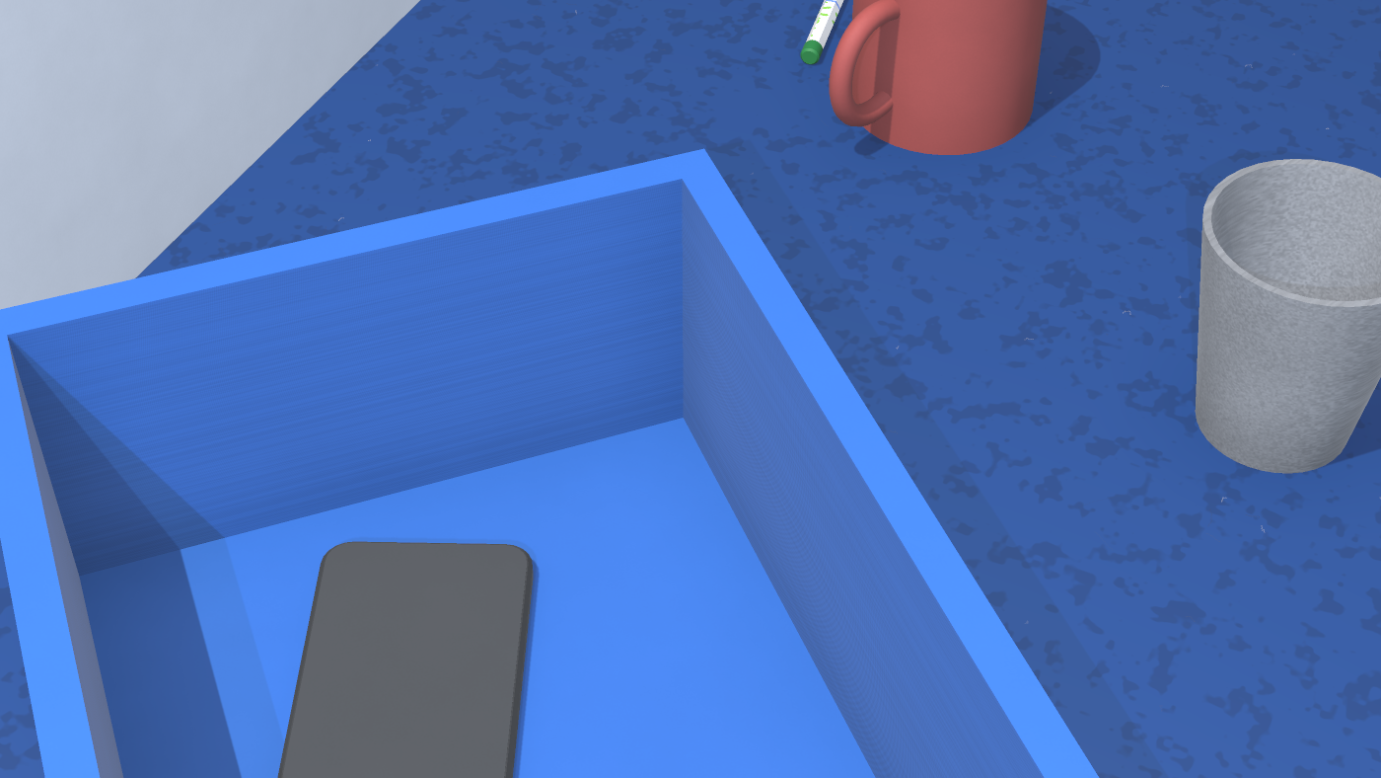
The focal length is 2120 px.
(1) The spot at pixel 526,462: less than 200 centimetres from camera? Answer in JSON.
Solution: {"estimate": true}
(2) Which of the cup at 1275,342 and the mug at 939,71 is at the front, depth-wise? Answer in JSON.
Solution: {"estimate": "cup"}
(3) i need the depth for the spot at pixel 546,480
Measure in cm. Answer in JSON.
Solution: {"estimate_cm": 80.0}
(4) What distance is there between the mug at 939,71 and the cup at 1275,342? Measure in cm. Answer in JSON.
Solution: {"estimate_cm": 23.0}
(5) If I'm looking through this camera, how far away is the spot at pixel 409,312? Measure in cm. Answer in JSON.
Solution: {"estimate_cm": 73.9}
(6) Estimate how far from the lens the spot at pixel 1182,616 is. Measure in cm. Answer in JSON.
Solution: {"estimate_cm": 75.4}
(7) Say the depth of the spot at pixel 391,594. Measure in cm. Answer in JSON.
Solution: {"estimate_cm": 74.7}
